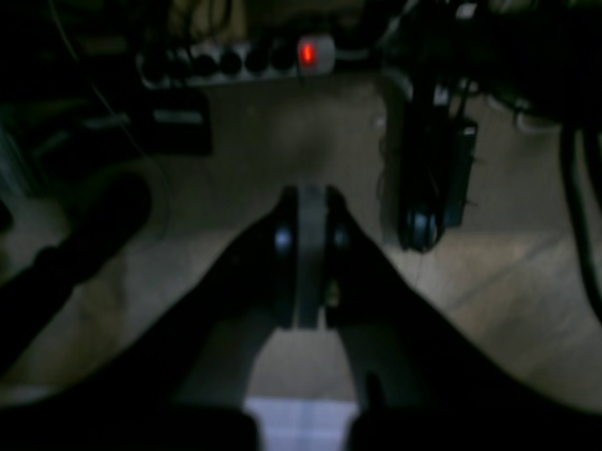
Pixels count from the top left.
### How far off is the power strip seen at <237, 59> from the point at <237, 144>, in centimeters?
18.3

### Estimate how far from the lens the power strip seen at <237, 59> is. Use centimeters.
52.3

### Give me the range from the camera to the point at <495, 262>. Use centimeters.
78.0

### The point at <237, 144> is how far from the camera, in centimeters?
67.8

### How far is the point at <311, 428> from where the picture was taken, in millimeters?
1017

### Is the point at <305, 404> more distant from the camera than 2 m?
no

